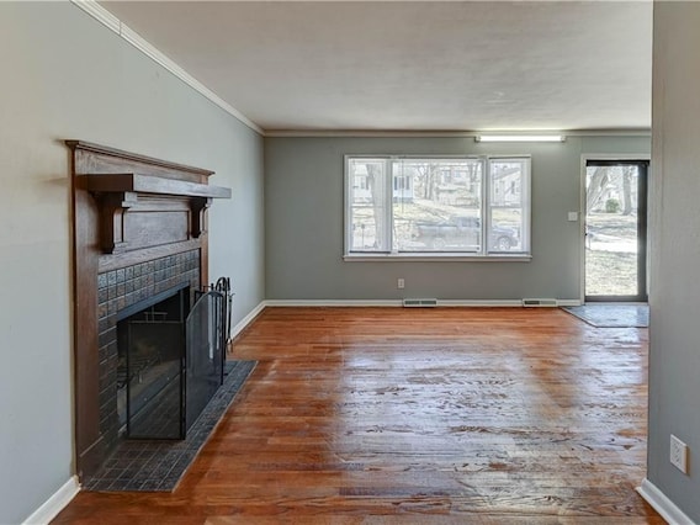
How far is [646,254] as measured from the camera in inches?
256

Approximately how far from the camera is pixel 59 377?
7.06 ft

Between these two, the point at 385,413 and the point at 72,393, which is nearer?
the point at 72,393

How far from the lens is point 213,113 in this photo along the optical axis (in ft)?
14.5

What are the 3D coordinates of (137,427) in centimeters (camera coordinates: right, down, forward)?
(-119, 92, 279)

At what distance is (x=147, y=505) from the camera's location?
2143 mm

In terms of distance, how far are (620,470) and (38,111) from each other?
3.06 m

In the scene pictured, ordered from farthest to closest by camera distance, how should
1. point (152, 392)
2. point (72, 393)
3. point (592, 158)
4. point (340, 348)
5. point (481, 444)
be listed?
1. point (592, 158)
2. point (340, 348)
3. point (152, 392)
4. point (481, 444)
5. point (72, 393)

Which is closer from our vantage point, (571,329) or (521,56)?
(521,56)

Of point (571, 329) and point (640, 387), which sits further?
point (571, 329)

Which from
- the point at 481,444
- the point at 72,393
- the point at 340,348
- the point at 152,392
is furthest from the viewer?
the point at 340,348

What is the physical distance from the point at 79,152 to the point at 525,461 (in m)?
2.59

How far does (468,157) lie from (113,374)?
5.15 metres

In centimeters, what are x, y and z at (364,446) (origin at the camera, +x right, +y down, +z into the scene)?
(8, 99, 265)

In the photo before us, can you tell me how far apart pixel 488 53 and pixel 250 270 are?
370cm

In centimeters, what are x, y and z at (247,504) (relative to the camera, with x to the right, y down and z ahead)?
(-44, 104, 214)

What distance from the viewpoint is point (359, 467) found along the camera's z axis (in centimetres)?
243

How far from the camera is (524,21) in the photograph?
2.67m

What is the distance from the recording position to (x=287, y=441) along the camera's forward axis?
271 cm

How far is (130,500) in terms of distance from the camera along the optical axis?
2.18 metres

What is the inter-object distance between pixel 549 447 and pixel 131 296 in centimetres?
241

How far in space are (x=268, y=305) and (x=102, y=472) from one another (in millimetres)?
4272

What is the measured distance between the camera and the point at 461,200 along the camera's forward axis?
6547 millimetres
